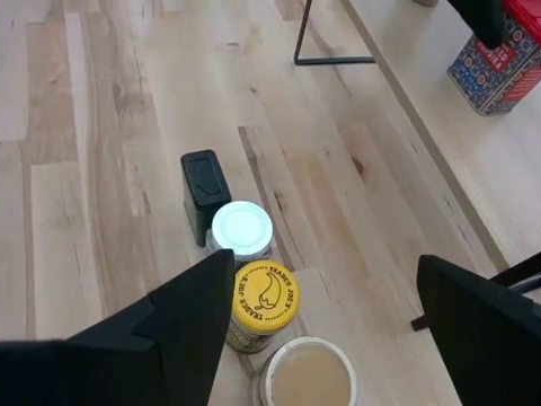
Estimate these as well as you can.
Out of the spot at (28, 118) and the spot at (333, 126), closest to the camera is the spot at (28, 118).
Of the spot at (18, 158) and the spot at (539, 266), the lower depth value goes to the spot at (539, 266).
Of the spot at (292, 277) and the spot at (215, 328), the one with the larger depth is the spot at (292, 277).
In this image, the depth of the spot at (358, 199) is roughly 0.437 m.
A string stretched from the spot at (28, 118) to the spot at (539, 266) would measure 0.500 m.
